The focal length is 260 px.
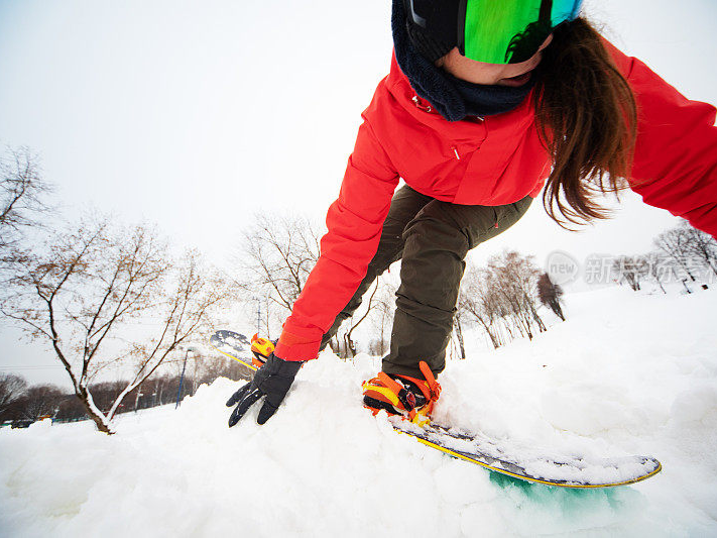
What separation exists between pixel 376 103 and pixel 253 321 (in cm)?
1313

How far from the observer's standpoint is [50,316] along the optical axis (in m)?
8.43

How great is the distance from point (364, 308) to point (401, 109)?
1239 centimetres

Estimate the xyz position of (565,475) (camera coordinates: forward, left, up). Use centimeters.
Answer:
(77, -64, -64)

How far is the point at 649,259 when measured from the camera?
29596mm

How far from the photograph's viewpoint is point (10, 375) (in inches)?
672

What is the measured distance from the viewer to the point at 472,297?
57.9ft

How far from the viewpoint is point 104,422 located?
8536 millimetres

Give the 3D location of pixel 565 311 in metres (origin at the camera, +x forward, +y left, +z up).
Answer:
(27.00, -22.47, -4.61)

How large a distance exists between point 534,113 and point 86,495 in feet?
5.72

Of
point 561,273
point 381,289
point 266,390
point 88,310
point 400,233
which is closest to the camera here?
point 266,390

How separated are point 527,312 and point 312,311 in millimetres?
21385

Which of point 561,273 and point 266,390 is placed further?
point 561,273

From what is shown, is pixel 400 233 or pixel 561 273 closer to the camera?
pixel 400 233

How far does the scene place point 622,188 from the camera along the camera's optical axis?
3.08 ft

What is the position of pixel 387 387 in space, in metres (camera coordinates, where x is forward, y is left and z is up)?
(1.21, -0.14, -0.56)

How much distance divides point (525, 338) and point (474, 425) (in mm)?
20913

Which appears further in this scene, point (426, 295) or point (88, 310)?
point (88, 310)

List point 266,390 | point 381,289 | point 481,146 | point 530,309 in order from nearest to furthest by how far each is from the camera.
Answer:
1. point 481,146
2. point 266,390
3. point 381,289
4. point 530,309

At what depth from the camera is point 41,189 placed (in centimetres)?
859

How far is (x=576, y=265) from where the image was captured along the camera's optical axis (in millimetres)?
25626

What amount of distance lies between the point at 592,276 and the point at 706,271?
9243mm

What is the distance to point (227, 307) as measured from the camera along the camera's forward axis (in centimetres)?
1167
